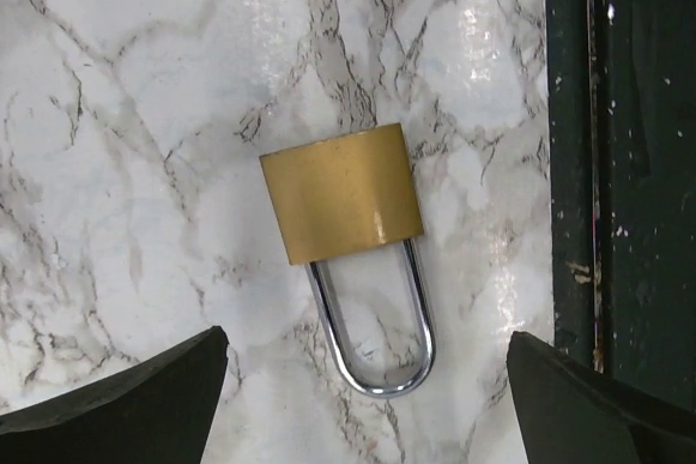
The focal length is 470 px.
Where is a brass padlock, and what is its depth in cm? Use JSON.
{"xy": [342, 192], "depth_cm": 18.1}
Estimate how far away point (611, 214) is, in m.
0.207
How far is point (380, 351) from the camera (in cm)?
21.6
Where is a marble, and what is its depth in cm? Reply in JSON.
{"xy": [145, 100], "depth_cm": 18.8}
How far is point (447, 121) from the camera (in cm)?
19.3
